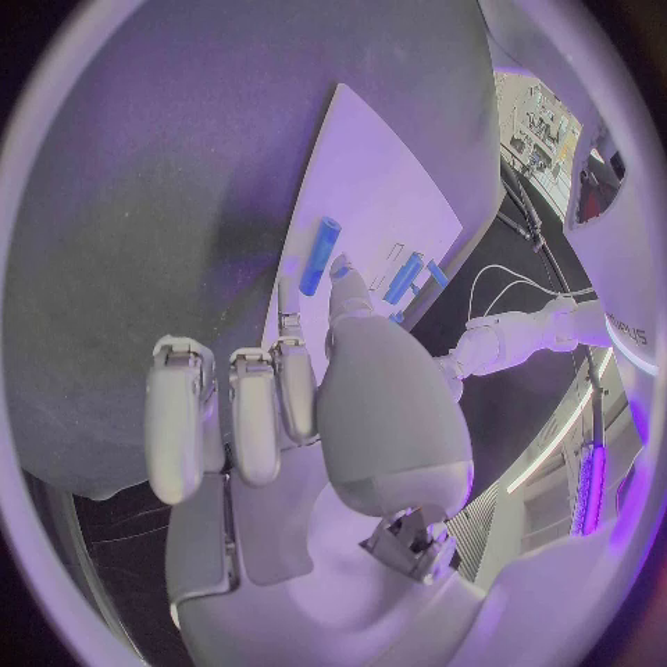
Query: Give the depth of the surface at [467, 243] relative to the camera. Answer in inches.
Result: about 17.7 in
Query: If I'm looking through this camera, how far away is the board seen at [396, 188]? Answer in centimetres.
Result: about 13.5 cm
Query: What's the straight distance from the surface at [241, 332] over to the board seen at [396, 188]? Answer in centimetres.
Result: about 16.8 cm
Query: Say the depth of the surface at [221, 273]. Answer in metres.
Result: about 0.104 m
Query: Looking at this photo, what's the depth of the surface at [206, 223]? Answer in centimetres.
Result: about 7.8 cm
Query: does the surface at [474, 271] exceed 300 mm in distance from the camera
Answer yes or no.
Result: yes
